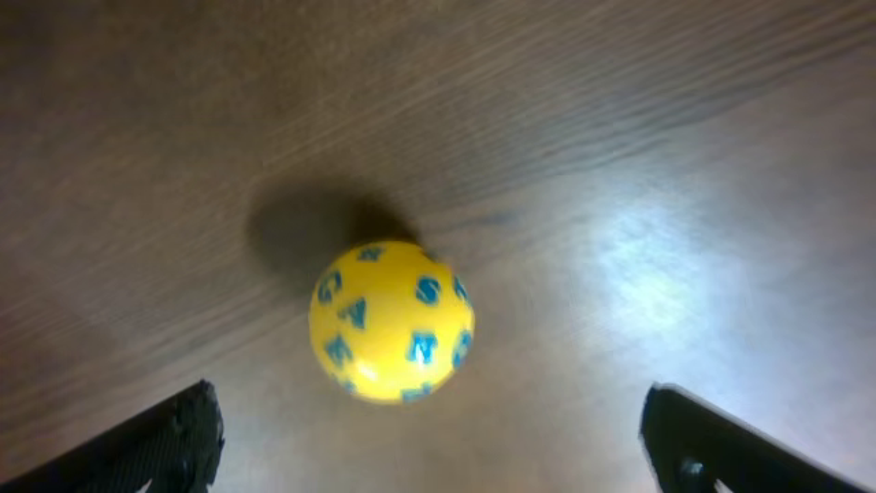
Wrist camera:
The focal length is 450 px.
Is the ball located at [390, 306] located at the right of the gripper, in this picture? No
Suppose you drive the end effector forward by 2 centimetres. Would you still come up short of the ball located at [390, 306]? Yes
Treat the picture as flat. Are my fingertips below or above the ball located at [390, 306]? Below
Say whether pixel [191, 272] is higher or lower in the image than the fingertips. Higher
